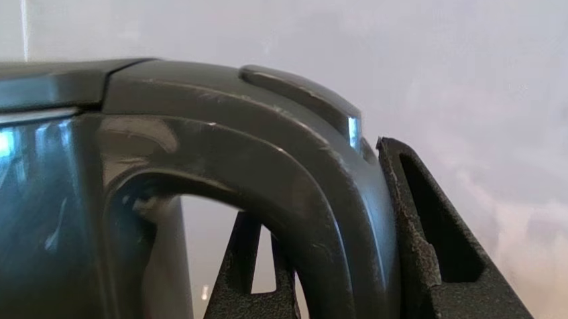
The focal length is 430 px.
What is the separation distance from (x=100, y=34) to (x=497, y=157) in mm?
291

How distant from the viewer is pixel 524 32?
0.269 m

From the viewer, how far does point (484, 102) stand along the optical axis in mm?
287

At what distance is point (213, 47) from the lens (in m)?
0.297

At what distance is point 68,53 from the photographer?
310mm

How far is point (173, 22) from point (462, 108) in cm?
20.5

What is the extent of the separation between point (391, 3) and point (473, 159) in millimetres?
124

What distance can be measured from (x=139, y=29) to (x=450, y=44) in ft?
0.687

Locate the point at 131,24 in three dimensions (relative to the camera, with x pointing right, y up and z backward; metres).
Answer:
(-0.104, 0.092, -0.298)

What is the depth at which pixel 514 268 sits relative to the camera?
1.070 feet

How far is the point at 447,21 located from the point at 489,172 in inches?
4.39

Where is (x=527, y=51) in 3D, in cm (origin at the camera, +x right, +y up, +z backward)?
(15.9, 7.0, -27.3)

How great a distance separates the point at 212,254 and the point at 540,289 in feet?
0.878

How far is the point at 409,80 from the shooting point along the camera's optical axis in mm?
289

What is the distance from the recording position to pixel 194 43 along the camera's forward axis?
0.297 m

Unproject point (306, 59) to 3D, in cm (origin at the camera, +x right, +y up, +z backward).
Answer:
(1.5, 6.8, -29.2)

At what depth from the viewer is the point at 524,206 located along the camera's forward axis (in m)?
0.308

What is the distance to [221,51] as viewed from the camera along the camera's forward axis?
0.297 metres
